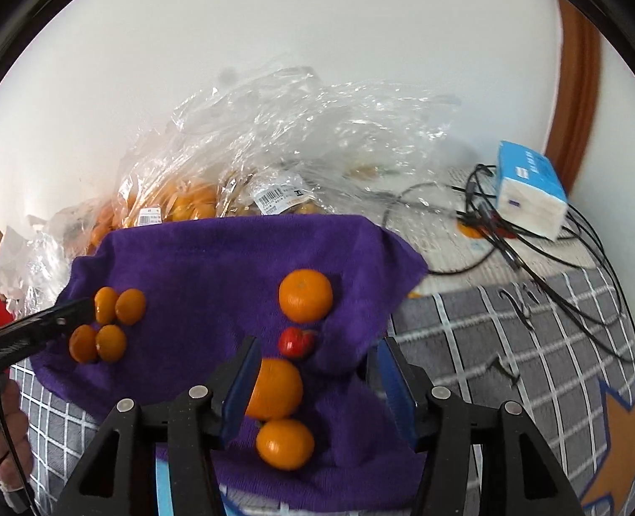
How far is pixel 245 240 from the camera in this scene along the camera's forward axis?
0.24 metres

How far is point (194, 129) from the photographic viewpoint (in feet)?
0.90

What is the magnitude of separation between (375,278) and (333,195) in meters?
0.11

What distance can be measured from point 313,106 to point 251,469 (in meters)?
0.31

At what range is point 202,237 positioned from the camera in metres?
0.24

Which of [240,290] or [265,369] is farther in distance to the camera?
[240,290]

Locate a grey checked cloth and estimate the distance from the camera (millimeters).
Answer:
(524, 347), 145 millimeters

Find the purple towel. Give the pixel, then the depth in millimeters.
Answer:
(214, 263), 239 millimeters

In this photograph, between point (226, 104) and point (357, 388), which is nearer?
point (357, 388)

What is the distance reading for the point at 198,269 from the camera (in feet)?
0.78

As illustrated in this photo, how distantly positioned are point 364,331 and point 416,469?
0.282ft

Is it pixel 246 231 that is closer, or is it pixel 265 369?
pixel 265 369

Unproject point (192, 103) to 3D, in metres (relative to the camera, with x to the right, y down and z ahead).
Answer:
(-0.158, -0.200, 0.260)

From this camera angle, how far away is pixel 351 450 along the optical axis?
103 millimetres

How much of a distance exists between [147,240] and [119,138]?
0.708 feet

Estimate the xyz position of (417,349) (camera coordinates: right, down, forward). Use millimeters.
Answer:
(71, 64, 166)

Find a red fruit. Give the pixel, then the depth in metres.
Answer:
(296, 342), 0.158 metres

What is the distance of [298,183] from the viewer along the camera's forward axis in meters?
0.25

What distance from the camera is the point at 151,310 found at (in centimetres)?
21.1

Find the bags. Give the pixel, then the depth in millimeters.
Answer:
[297,129], 257 millimeters

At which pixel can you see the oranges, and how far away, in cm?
[305,295], 17.5 cm

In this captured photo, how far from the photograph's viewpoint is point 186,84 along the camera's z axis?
0.842 ft
